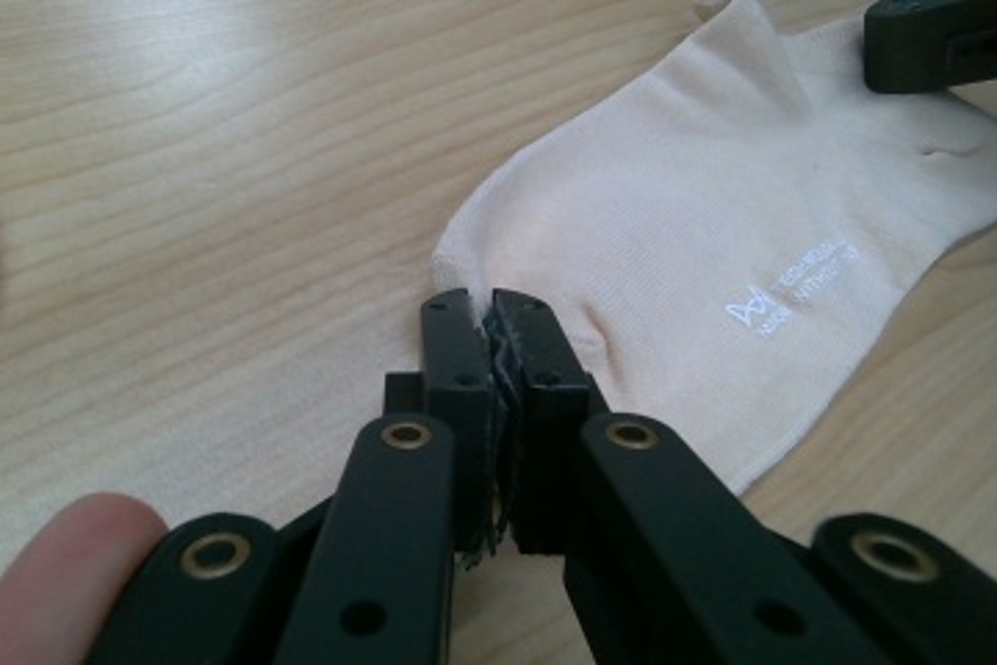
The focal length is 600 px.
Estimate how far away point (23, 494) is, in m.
0.09
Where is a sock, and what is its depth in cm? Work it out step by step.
Position in the image: (724, 220)
Edges: (604, 99), (870, 342)
Apparent size = sqrt((870 - 604)^2 + (342 - 99)^2) = 360 px
Physical size ≈ 8.2 cm
Depth = focal length * physical size / apparent size = 600 * 8.2 / 360 = 13.7 cm
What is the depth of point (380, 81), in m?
0.15
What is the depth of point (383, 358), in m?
0.11
